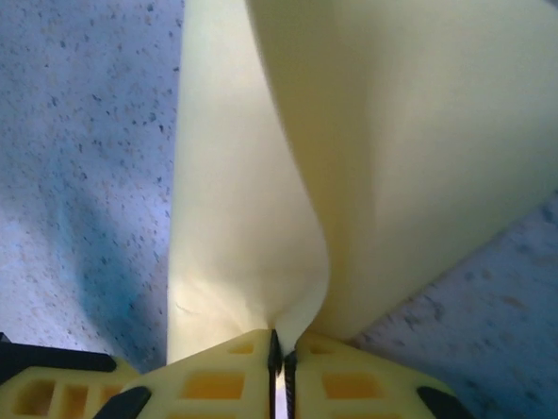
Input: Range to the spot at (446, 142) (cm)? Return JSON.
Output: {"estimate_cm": 6.1}
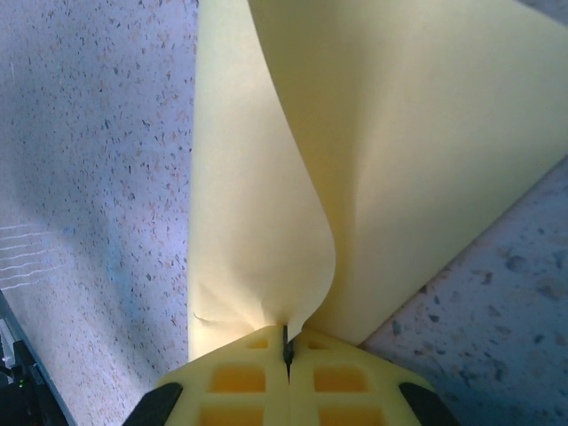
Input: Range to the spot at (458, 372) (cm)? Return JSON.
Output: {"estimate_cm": 6.6}
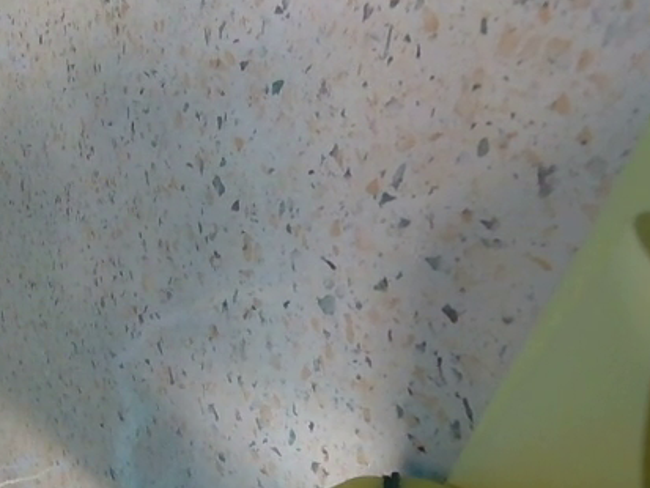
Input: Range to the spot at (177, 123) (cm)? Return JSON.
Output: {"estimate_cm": 14.3}
